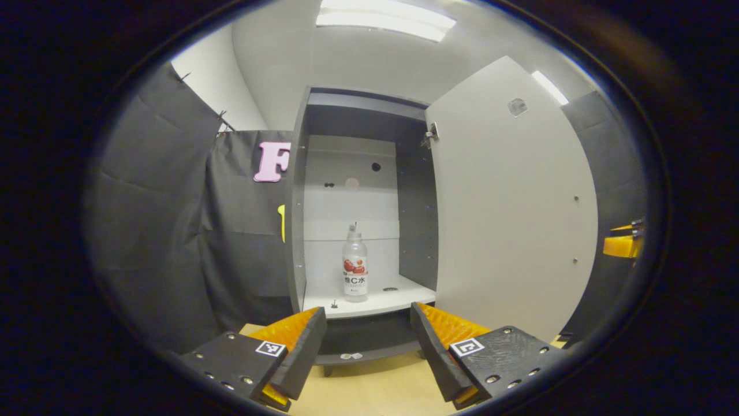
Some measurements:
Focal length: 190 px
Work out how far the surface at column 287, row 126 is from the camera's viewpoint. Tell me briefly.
The camera is 119.0 inches from the surface at column 287, row 126.
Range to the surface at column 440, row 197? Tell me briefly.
Close to 18.4 inches.
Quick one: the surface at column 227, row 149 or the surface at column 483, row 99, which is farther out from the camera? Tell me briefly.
The surface at column 227, row 149, by depth.
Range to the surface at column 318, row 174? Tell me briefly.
Maybe 26.2 inches.
